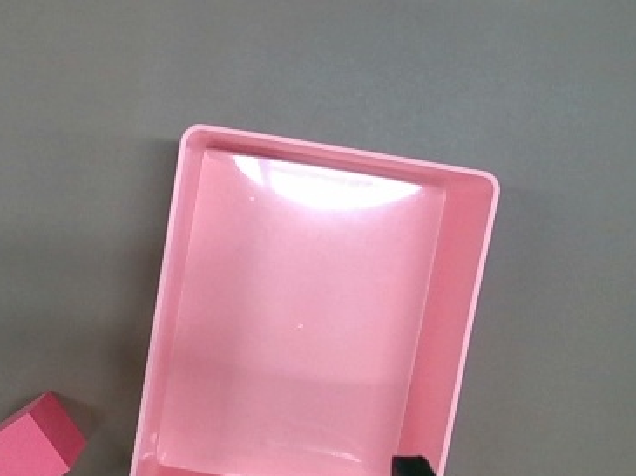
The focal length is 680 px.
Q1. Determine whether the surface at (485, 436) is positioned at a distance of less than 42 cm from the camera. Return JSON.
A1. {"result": false}

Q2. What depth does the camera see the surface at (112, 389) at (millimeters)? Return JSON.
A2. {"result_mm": 606}

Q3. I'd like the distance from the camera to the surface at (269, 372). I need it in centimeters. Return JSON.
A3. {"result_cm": 61.7}

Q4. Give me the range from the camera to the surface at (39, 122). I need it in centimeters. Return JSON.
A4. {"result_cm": 57.6}

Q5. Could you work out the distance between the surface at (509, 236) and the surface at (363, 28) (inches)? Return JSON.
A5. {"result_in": 8.9}

